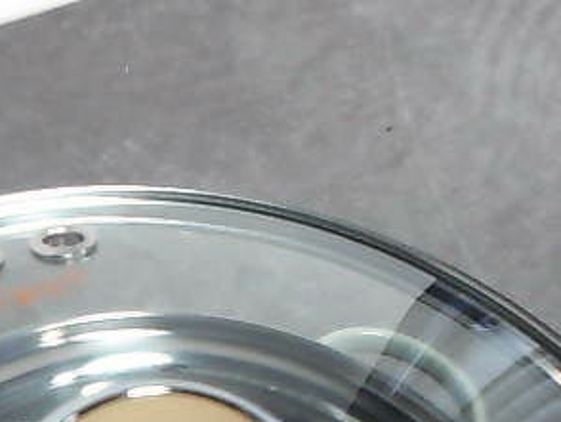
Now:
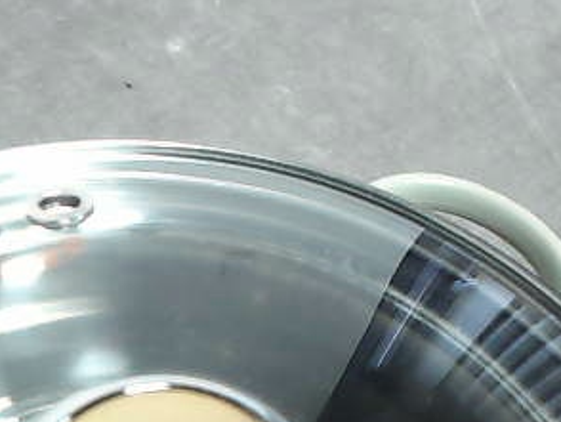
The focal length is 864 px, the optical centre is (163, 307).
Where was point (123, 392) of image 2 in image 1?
moved
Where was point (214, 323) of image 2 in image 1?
out of view
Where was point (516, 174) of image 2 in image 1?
hidden
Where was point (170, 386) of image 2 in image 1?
moved
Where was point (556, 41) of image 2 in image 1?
[502, 215]
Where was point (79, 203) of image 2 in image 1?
moved
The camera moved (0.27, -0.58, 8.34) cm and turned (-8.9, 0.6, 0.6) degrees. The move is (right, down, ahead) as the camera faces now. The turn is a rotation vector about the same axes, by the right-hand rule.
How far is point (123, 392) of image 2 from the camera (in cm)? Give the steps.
In image 1: it moved, so can't triangulate
Depth by eye ~ 11.2 cm
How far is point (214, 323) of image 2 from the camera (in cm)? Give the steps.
In image 1: out of view, so can't triangulate
Depth by eye ~ 19.7 cm
